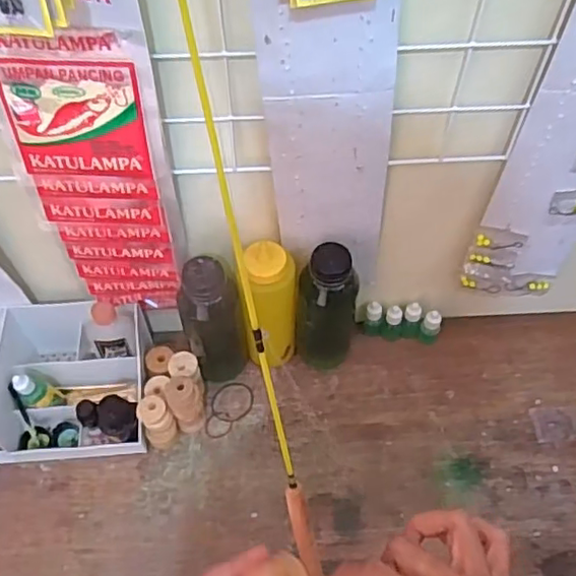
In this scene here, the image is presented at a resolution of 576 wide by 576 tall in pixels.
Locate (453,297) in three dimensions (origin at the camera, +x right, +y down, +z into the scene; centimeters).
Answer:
(19.1, 1.1, 72.3)

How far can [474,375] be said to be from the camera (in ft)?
2.410

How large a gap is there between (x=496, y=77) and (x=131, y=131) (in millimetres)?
279

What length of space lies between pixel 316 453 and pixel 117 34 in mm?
474

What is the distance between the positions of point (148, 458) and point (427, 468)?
30.3 cm

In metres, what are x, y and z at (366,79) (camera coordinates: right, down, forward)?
(0.057, -0.151, 0.452)

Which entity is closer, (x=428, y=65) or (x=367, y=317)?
(x=428, y=65)

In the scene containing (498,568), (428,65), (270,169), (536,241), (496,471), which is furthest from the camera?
(496,471)

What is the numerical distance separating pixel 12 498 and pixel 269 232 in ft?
1.286

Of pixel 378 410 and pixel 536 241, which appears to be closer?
pixel 536 241

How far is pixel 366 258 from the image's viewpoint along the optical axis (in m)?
0.656

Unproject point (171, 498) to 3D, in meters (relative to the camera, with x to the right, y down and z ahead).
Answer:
(-0.124, 0.223, 0.667)

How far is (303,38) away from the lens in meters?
0.419

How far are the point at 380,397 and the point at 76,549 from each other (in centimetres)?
36.0

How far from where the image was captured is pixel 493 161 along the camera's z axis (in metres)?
0.553

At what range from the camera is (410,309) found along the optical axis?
739 mm

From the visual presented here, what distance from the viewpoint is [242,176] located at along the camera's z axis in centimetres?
54.9

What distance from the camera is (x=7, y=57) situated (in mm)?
422

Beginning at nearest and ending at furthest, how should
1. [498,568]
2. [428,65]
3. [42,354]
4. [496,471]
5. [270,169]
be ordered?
[498,568], [428,65], [270,169], [496,471], [42,354]

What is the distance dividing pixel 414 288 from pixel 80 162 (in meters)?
0.408

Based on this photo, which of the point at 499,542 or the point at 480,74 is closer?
the point at 499,542

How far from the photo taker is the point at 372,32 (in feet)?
1.379

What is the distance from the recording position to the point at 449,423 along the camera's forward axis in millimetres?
707
